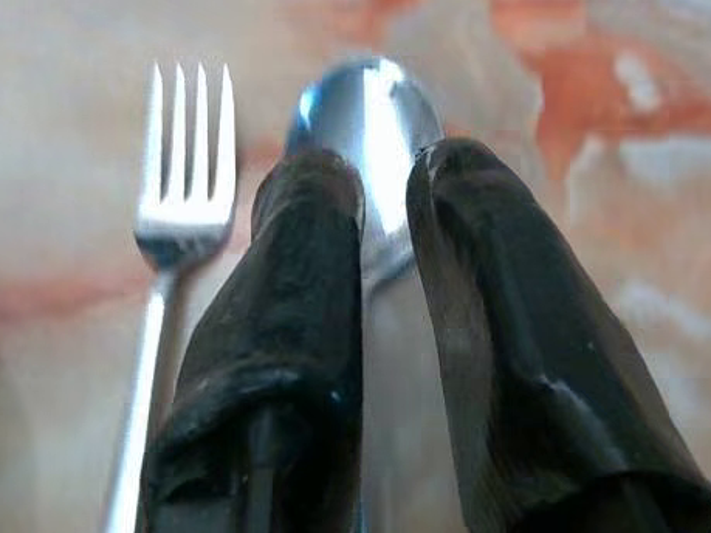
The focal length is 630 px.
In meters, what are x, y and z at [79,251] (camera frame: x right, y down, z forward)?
(-0.063, -0.004, 0.141)

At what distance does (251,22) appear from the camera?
0.634ft

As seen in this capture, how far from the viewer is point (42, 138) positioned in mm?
161

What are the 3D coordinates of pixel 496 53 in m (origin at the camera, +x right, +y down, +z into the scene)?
(0.044, -0.068, 0.191)

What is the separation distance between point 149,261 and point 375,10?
117mm

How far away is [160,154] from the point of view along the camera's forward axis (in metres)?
0.15

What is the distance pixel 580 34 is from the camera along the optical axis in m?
0.20

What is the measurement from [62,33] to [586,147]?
6.33 inches

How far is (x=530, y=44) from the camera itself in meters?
0.20

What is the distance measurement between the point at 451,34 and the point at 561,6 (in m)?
0.04

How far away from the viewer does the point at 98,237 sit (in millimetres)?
143

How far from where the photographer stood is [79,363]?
0.12 meters

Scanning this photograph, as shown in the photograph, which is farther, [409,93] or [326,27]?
[326,27]

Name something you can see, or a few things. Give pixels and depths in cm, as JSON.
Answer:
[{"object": "spoon bowl", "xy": [369, 115], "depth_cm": 15.3}, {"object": "fork", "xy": [186, 160], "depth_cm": 15.3}]

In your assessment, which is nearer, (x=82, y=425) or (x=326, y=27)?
(x=82, y=425)

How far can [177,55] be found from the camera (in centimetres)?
18.1

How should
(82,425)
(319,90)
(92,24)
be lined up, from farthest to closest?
(92,24) → (319,90) → (82,425)
